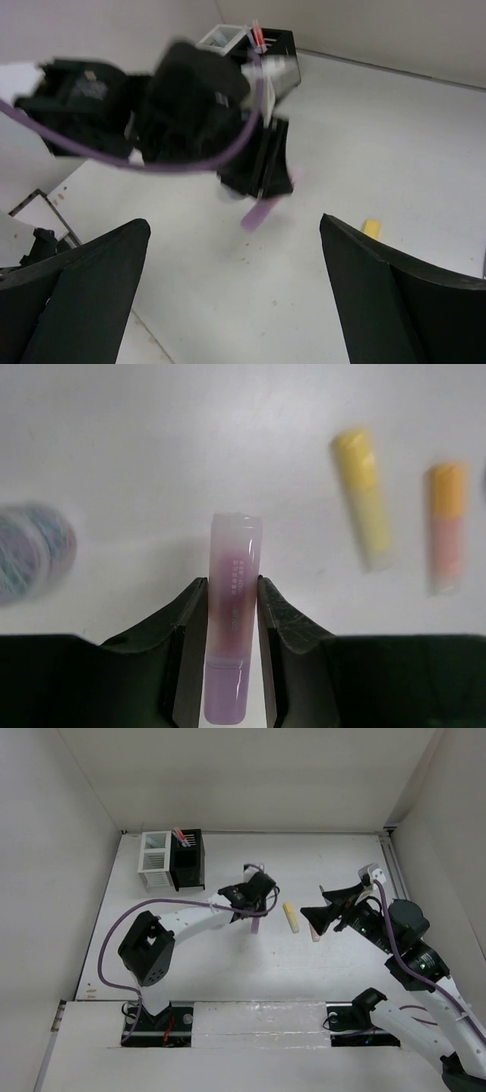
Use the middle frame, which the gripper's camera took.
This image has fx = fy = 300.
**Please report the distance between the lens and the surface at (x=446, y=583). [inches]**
roughly 11.5 in

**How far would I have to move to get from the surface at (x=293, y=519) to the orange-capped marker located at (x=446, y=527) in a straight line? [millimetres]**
roughly 149 mm

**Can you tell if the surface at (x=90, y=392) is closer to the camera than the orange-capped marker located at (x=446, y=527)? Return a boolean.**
true

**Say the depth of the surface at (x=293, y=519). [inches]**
roughly 10.0 in

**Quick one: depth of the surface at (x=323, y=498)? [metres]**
roughly 0.255 m

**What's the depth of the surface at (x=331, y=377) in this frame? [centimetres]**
roughly 23.7 cm

